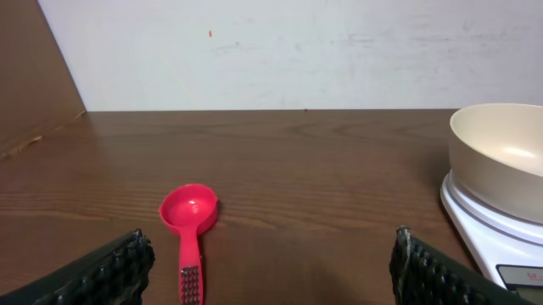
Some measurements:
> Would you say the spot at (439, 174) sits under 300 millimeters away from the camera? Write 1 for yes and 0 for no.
0
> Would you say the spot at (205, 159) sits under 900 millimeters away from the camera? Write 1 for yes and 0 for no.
1
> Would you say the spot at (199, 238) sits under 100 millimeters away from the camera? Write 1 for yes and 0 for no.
0
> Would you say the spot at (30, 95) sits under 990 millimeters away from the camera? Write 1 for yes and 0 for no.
1
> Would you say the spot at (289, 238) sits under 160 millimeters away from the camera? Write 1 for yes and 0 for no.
0
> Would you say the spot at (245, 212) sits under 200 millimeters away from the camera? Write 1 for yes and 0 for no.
0
